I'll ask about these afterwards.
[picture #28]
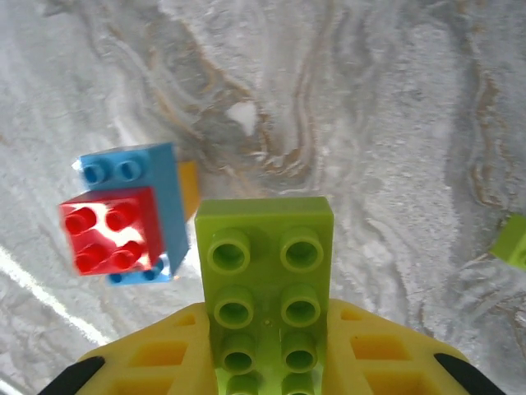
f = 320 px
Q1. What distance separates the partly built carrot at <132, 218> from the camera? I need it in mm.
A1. around 128 mm

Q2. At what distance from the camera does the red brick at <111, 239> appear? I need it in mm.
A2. around 130 mm

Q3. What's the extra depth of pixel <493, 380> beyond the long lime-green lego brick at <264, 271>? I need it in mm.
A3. around 173 mm

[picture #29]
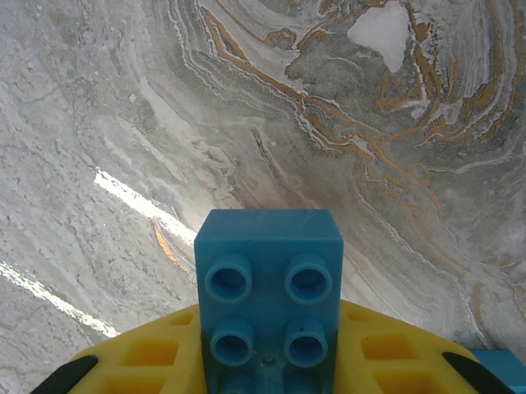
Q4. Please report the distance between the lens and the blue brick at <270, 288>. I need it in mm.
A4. around 73 mm

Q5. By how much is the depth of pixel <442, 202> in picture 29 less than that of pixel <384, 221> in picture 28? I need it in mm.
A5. 101 mm

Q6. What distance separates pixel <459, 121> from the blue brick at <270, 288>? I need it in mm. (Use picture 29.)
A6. around 92 mm

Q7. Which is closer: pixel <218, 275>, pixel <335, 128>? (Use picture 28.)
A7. pixel <218, 275>

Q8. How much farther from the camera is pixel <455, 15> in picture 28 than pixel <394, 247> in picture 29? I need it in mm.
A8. 61 mm

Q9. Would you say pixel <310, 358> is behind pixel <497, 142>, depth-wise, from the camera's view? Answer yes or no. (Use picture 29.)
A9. no

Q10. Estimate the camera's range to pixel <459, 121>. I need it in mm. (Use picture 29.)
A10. around 113 mm

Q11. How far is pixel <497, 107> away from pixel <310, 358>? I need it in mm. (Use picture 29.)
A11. around 105 mm

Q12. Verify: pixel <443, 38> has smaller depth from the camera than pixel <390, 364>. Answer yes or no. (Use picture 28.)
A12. no

